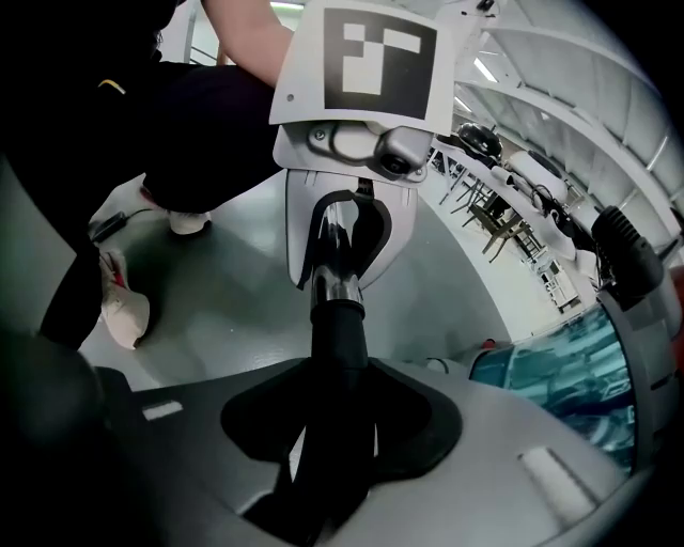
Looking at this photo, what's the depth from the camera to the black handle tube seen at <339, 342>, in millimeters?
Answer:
100 millimeters.
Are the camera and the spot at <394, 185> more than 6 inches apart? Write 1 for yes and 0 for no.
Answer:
0
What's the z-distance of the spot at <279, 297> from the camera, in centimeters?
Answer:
30.2 centimeters.
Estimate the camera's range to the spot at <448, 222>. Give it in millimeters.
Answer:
1142 millimeters.
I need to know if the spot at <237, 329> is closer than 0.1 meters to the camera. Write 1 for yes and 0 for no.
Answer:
0
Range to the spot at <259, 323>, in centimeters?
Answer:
26.5 centimeters.
